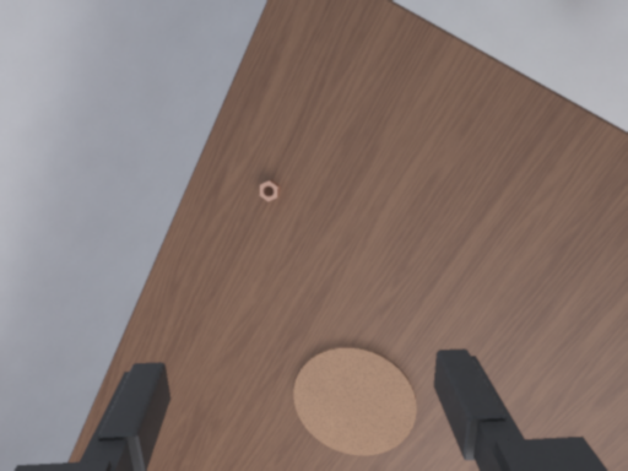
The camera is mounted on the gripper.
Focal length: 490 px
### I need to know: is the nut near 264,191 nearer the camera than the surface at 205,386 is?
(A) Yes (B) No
(A)

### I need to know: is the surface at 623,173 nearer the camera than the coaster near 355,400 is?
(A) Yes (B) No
(A)

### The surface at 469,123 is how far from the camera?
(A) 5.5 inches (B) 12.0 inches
(B)

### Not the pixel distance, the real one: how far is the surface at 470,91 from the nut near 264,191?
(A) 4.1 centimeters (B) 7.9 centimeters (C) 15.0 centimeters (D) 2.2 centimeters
(C)

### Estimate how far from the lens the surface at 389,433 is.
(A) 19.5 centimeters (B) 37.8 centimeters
(B)

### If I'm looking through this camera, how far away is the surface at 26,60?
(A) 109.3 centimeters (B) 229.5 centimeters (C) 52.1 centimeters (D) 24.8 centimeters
(C)

